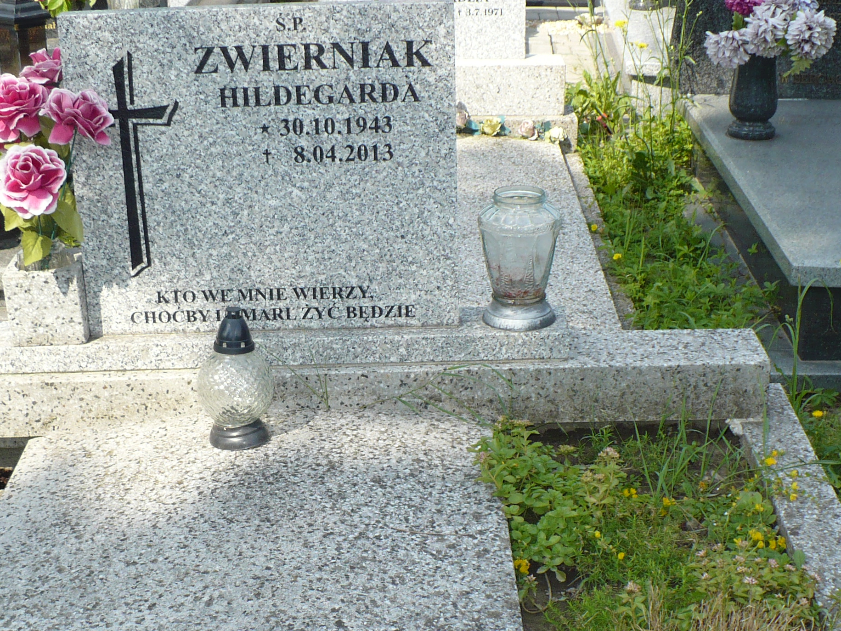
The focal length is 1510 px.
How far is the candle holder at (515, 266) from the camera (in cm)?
260.0
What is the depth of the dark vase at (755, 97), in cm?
383.4
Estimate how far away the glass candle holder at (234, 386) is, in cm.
254.6
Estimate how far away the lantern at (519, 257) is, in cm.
260.0
